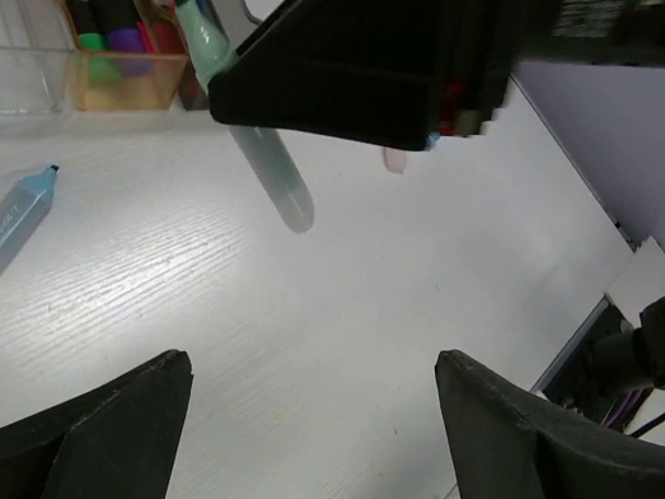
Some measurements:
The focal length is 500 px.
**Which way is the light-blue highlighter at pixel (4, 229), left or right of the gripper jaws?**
It's left for the light-blue highlighter at pixel (4, 229).

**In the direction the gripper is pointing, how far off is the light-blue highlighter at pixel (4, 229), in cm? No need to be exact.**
Close to 15 cm.

